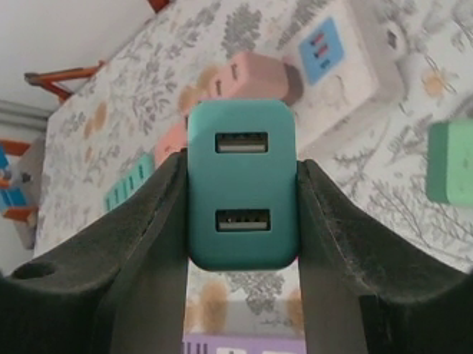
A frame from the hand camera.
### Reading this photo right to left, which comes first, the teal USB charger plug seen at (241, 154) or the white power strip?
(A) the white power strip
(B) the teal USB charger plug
(A) the white power strip

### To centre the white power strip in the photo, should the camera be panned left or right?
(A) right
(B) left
(A) right

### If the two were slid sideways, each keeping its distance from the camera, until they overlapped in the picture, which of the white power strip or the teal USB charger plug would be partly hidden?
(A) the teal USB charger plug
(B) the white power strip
(B) the white power strip

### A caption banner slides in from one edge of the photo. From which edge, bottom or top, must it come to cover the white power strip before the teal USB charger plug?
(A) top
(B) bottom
(A) top

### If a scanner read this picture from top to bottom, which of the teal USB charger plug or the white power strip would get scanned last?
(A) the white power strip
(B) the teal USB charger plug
(B) the teal USB charger plug

